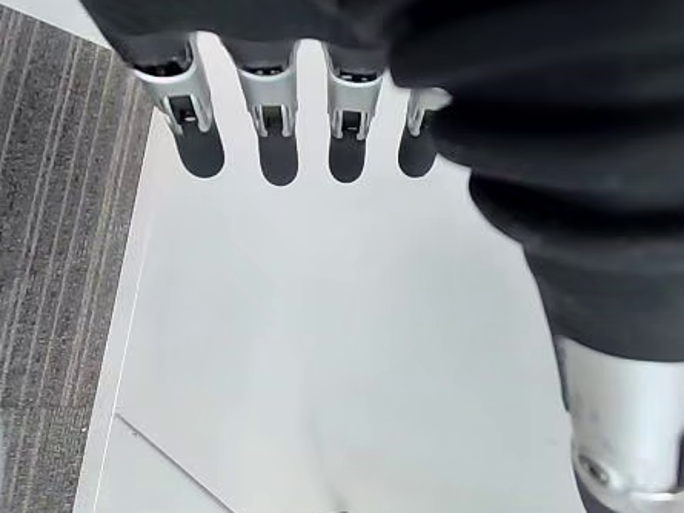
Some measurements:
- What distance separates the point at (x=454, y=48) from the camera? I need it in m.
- 0.045 meters.
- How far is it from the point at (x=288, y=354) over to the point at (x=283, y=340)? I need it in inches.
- 0.4 inches.
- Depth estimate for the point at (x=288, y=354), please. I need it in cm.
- 27.8 centimeters.
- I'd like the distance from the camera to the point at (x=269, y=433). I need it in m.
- 0.278 meters.
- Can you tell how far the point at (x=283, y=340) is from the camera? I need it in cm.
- 28.4 centimeters.
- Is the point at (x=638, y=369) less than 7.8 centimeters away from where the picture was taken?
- Yes.
